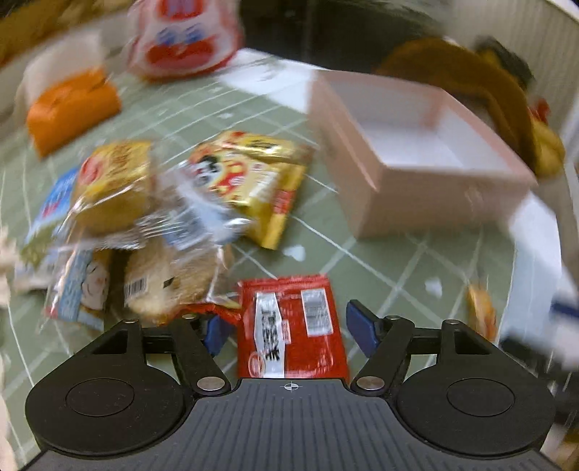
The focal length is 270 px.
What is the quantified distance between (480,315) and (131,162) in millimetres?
251

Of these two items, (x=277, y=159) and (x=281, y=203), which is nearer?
(x=281, y=203)

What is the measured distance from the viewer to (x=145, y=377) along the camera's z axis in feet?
0.187

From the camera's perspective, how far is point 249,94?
0.353 metres

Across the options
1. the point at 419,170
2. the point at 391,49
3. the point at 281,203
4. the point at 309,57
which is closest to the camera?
the point at 419,170

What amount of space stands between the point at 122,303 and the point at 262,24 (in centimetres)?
235.4

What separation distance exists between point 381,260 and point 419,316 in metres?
0.050

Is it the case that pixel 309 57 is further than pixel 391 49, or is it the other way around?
pixel 309 57

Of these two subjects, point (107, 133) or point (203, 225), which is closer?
point (203, 225)

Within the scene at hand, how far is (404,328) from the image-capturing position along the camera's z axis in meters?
0.089

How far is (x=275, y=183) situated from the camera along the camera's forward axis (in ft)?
0.649

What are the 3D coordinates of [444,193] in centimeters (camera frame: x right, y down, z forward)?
(11.6, -3.5, 17.7)

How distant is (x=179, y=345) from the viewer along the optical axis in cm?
7.7

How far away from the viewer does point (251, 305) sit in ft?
0.477

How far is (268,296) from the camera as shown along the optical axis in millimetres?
149

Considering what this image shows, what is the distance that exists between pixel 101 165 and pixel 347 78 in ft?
0.898

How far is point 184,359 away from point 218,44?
488 millimetres

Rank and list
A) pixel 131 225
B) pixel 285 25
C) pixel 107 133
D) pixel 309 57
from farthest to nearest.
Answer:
pixel 309 57 > pixel 285 25 > pixel 107 133 > pixel 131 225

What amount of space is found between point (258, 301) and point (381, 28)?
202.6 cm

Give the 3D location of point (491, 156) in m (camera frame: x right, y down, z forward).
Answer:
(0.231, -0.096, 0.237)

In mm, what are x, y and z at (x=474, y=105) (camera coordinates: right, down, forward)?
(441, -320, 476)

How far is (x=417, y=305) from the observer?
0.560 feet

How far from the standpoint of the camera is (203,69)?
39.2 cm
